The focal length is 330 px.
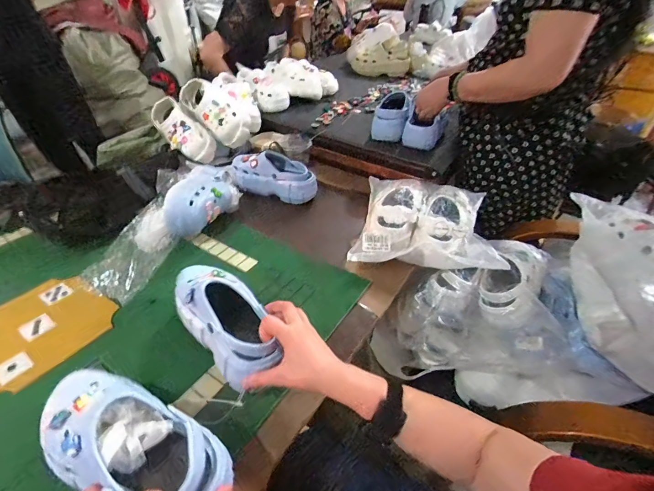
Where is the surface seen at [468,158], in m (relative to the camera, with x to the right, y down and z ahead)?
(0.443, -0.273, 1.044)

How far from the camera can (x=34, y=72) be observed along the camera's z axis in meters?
1.759

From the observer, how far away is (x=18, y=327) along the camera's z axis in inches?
23.61

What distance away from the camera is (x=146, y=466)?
376mm

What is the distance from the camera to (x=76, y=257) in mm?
753

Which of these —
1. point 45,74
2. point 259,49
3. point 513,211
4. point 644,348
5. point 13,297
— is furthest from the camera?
point 45,74

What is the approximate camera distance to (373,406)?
1.389 ft

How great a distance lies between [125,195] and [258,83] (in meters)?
0.633

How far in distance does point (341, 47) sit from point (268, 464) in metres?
2.542

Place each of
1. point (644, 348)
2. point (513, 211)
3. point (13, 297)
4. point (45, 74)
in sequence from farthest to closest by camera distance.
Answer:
1. point (45, 74)
2. point (513, 211)
3. point (13, 297)
4. point (644, 348)

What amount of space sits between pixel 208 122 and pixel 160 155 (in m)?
0.180

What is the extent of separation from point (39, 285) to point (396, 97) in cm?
105.2

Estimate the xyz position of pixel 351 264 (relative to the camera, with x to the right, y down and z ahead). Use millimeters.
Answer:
(55, 41, 739)

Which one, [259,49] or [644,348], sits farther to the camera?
[259,49]

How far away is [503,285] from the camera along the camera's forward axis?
708mm

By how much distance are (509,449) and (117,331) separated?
0.630m

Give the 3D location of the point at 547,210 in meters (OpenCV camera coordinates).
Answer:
(0.683, -0.110, 1.031)

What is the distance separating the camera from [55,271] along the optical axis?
720 millimetres

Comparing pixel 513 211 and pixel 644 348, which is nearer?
pixel 644 348

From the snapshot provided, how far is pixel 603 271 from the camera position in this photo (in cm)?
68.2

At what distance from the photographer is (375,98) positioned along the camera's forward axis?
1.413 meters

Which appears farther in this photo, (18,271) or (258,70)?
(258,70)

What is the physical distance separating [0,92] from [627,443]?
2821 mm
